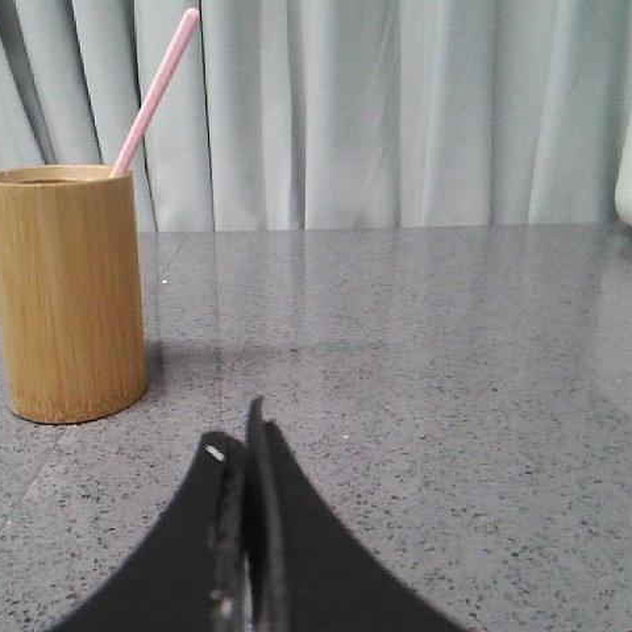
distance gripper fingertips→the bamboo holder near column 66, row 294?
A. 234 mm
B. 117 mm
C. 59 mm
A

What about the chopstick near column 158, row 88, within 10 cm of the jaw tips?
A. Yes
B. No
B

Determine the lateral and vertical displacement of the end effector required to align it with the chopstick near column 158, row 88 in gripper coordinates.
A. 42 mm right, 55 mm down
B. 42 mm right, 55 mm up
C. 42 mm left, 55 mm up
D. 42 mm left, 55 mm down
C

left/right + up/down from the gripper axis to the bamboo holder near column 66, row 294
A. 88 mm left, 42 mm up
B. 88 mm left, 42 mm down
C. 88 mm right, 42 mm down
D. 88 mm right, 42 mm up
B

